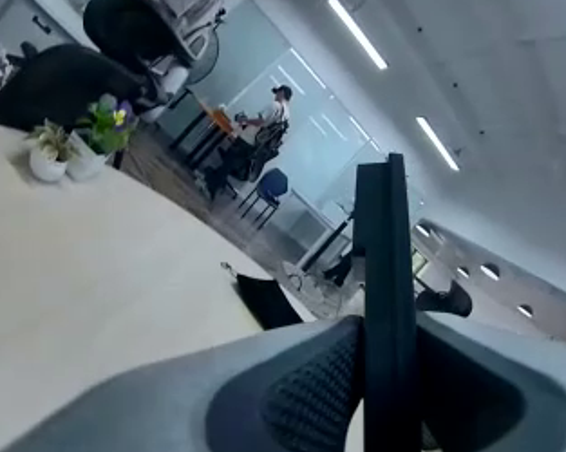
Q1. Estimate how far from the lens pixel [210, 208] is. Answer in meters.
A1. ~3.35 m

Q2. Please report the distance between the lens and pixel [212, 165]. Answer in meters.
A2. ~4.23 m

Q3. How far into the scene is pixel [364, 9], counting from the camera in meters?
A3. ~3.39 m

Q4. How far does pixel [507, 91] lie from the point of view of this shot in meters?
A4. ~2.57 m

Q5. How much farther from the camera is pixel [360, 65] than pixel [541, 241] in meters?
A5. ~1.24 m

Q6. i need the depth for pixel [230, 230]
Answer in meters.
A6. ~3.31 m

